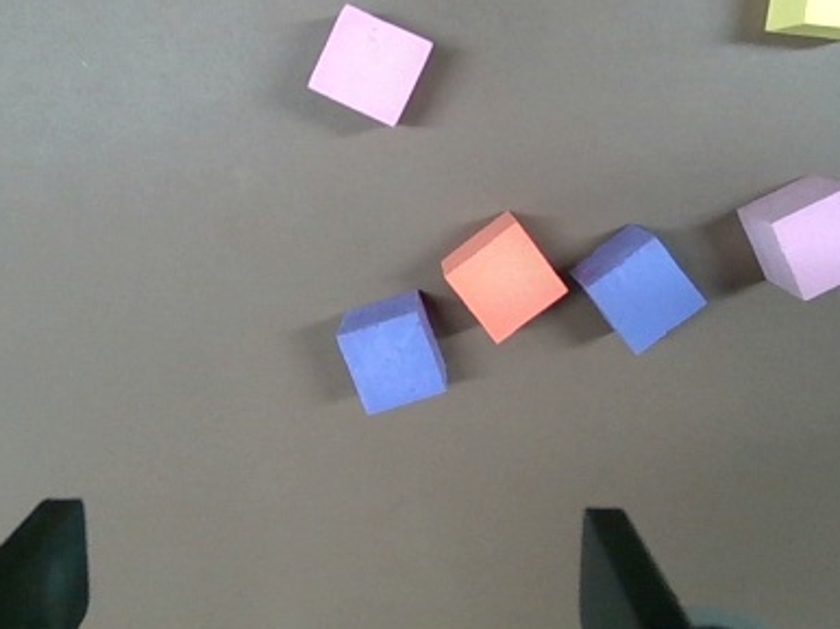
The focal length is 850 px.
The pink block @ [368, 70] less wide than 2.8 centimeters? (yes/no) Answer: No
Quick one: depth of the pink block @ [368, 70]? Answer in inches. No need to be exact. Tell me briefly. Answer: The estimated depth of the pink block @ [368, 70] from the camera is 22 inches.
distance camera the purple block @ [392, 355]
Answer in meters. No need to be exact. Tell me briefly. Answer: The purple block @ [392, 355] lies at roughly 0.58 meters from the camera.
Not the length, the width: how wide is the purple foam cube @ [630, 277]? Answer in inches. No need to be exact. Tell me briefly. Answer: The purple foam cube @ [630, 277] has a width of 2 inches.
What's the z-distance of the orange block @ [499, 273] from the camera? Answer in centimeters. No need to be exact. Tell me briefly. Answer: The distance between the lens and the orange block @ [499, 273] is 57 centimeters.
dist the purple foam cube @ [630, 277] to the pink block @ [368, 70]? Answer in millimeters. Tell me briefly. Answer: The distance from the purple foam cube @ [630, 277] to the pink block @ [368, 70] is 223 millimeters.
